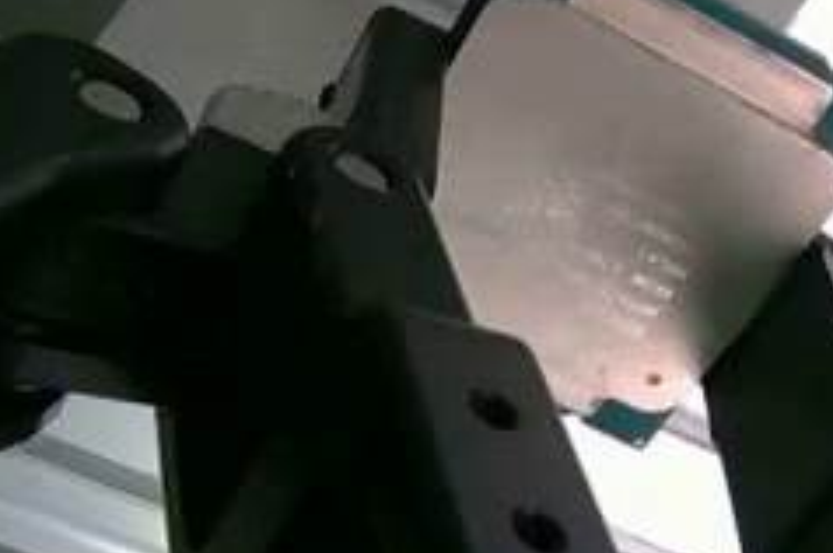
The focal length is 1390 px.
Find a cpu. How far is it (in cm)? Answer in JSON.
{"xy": [656, 197], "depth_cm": 14.2}
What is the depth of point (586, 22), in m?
0.132
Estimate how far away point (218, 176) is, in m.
0.111
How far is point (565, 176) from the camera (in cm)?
14.1
